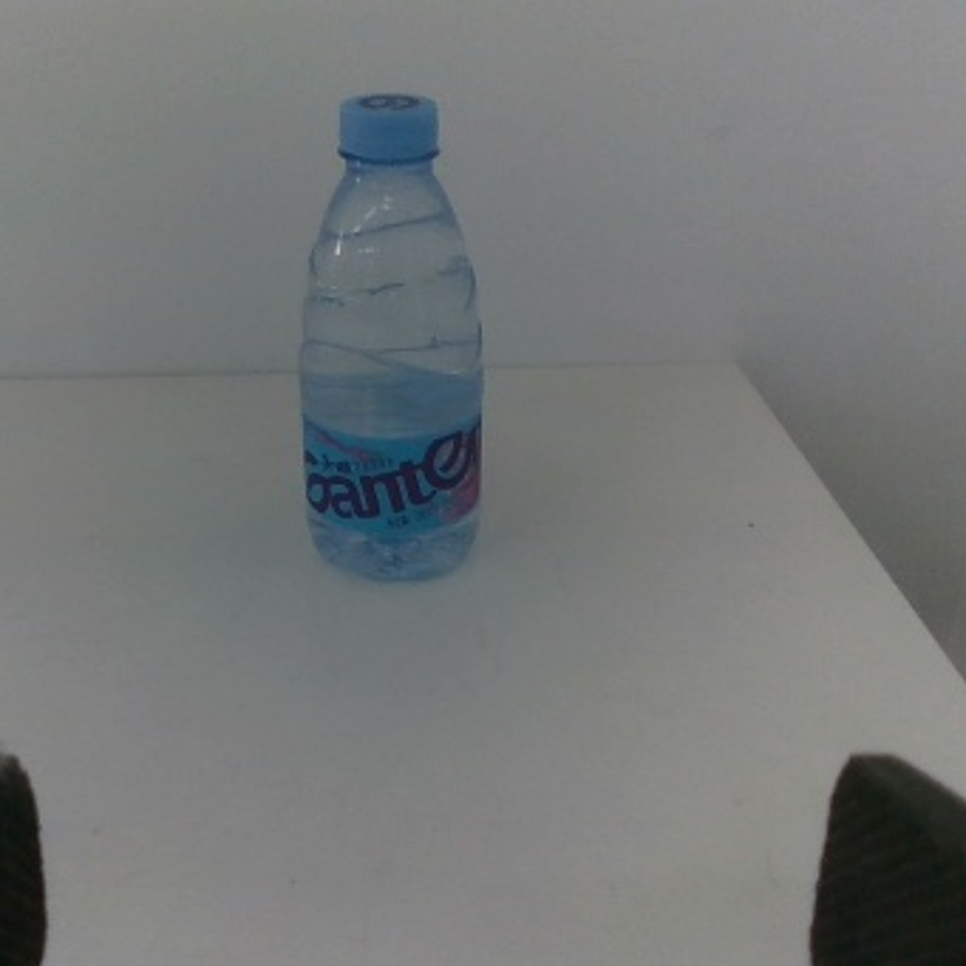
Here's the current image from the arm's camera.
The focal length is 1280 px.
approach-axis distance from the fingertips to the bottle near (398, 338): 0.31 m
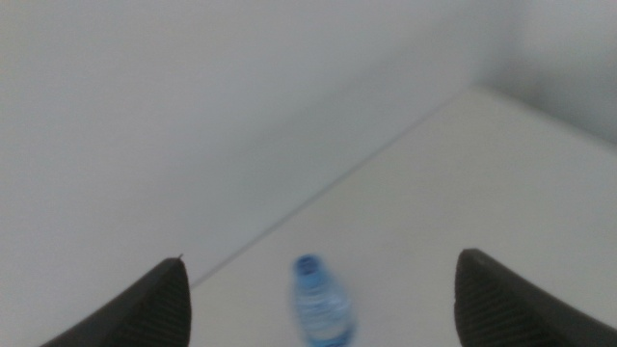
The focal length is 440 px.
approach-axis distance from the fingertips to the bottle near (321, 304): 0.28 m
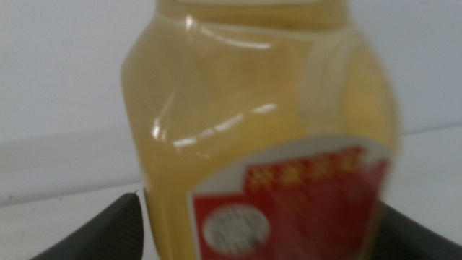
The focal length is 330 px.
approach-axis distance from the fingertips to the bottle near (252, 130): 0.15 m
